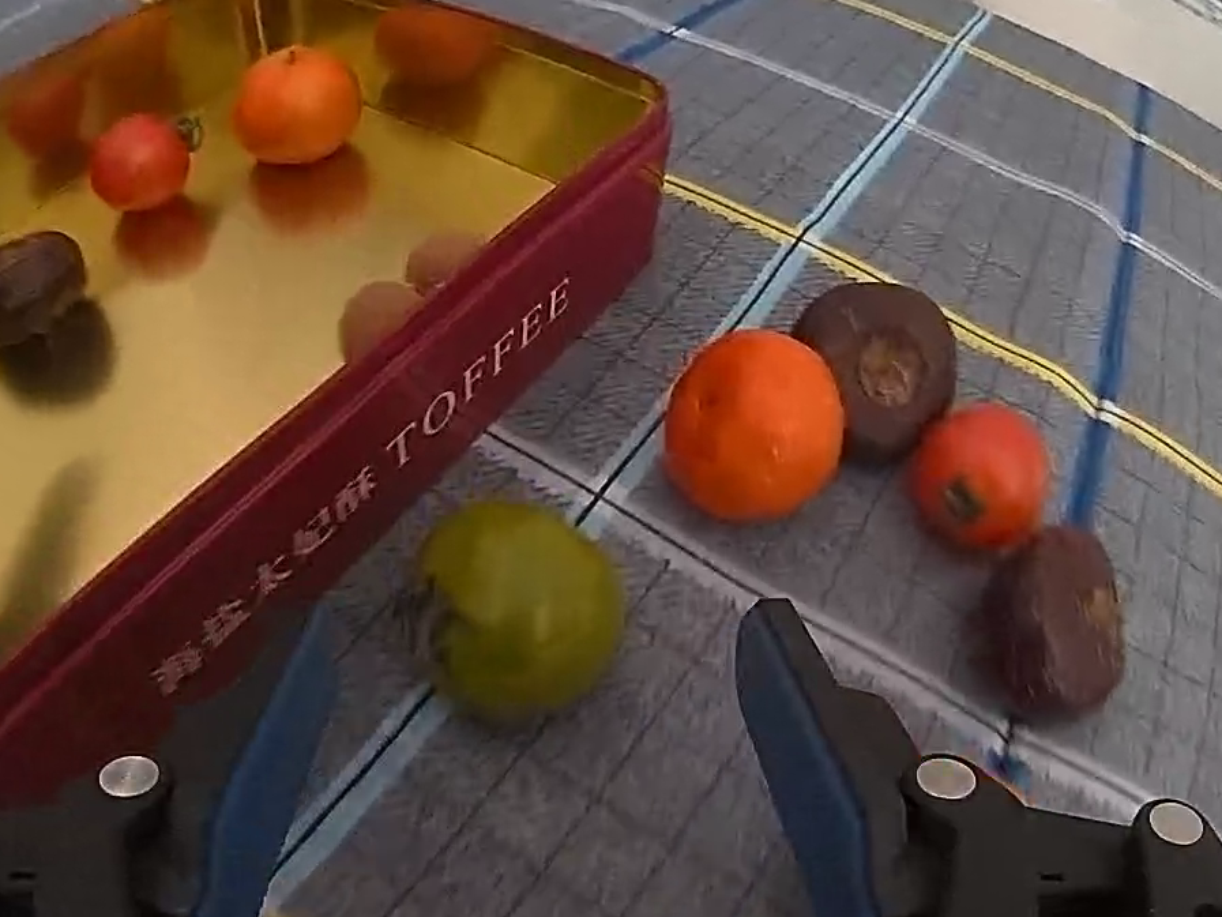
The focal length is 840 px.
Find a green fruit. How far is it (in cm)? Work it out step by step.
Location: (523, 608)
Opposite edges: (512, 499), (540, 719)
Span in the image = √((540 − 512)² + (719 − 499)²) = 222 px
Real span ≈ 3.7 cm
Depth = focal length × real span / span in the image = 840 × 3.7 / 222 = 14.0 cm
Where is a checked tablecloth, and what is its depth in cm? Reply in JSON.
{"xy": [1143, 233], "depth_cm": 25.9}
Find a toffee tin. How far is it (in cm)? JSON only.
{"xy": [394, 424], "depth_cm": 15.4}
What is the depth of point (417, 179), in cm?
25.1
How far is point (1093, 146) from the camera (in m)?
0.301
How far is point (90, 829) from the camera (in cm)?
6.4
